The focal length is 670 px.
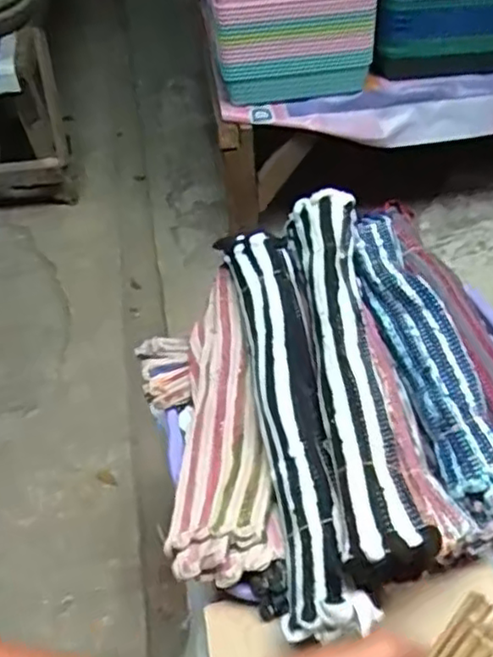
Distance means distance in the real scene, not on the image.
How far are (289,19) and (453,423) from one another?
0.982 meters

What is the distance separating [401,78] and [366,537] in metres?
1.186

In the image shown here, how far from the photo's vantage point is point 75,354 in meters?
1.555

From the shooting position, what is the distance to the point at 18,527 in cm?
132.2

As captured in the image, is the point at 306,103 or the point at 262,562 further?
the point at 306,103

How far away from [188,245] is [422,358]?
1.106 meters

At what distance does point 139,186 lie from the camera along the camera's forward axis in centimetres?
192.4

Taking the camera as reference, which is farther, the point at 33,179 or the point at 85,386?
the point at 33,179

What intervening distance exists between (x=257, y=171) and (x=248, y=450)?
0.979 metres

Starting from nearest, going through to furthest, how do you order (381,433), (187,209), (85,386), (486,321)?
1. (381,433)
2. (486,321)
3. (85,386)
4. (187,209)

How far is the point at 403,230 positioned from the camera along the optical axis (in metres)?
0.861

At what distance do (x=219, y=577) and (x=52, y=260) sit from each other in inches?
50.51

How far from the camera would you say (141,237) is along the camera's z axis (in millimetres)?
1827

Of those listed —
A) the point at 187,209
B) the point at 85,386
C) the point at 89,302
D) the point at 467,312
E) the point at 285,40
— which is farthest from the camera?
the point at 187,209

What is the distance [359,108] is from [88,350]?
2.753ft

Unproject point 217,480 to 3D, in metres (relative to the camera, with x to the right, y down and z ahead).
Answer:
(-0.030, 0.156, 0.718)

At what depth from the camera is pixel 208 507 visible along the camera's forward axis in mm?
703

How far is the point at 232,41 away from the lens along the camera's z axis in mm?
1353

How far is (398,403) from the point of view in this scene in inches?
28.66

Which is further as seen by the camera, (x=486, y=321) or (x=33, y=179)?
(x=33, y=179)

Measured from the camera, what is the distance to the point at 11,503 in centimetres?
134.4

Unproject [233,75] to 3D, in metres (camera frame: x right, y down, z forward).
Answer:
(-0.029, -0.548, 1.409)

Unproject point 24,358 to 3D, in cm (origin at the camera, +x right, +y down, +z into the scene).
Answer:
(-49.4, 6.3, 152.6)
